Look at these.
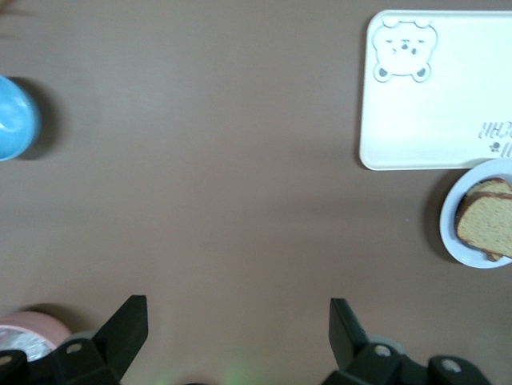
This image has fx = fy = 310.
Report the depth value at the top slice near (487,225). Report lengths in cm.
Depth: 55.8 centimetres.
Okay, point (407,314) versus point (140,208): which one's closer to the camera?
Pretty sure it's point (140,208).
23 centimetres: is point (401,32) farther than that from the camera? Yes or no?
Yes.
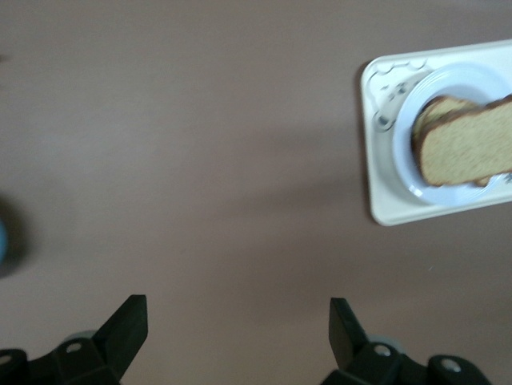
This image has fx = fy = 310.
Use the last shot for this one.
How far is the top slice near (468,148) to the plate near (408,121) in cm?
Roughly 9.4 centimetres in a straight line.
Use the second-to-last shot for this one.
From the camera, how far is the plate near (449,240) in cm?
Roughly 59.2 centimetres from the viewpoint.
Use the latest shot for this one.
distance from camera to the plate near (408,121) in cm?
That's 47.0 centimetres.
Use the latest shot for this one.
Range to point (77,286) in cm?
Depth: 47.3 centimetres.
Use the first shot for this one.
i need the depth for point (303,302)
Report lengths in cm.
Point (303,302) sits about 63.6 centimetres away.
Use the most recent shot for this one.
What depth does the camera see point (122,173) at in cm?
Point (122,173) sits about 45.4 centimetres away.
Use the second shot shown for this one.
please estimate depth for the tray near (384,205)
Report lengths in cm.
Close to 52.1 centimetres.
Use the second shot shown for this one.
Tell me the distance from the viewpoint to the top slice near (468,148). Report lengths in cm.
It's roughly 45.4 centimetres from the lens.
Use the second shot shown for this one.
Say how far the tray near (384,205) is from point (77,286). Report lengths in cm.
I get 50.8 centimetres.
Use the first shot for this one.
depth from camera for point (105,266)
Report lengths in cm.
The camera is 59.0 centimetres from point (105,266).
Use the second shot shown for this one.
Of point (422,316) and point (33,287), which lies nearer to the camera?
Point (33,287) is nearer.
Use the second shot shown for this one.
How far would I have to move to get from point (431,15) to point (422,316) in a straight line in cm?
It comes to 51.3 centimetres.
